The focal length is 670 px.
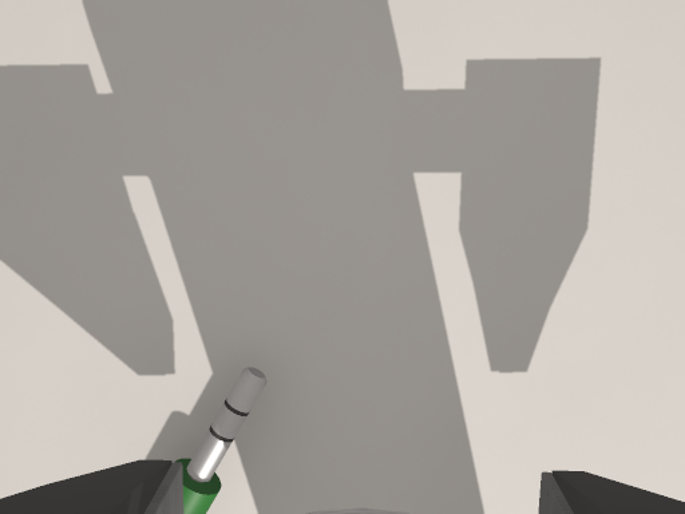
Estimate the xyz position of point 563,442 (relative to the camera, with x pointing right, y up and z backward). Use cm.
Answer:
(5.5, -4.6, -16.5)

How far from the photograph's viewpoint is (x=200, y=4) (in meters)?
0.147

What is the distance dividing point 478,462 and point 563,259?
5.5 centimetres

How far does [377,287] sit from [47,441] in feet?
0.297

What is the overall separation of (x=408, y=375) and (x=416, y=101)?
0.065 m

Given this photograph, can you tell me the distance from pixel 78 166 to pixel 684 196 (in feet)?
0.459

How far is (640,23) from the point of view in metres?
0.147

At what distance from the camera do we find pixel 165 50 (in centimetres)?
14.8

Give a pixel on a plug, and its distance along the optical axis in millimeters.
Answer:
(218, 442), 155 millimeters

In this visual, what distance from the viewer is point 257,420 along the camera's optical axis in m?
0.164

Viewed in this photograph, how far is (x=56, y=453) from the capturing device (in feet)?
0.544

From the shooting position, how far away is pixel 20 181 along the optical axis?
0.504ft

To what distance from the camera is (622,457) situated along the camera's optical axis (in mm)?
165

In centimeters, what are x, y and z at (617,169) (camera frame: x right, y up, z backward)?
(6.3, 2.0, -15.3)

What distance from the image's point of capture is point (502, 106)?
0.150 metres
